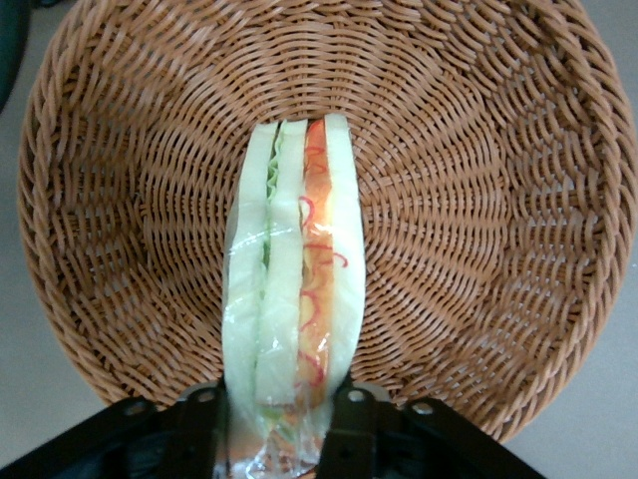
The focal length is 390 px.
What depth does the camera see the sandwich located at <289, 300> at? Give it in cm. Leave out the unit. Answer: 12.9
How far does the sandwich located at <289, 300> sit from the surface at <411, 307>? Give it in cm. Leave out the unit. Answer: 11.8
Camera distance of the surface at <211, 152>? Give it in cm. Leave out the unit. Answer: 21.7
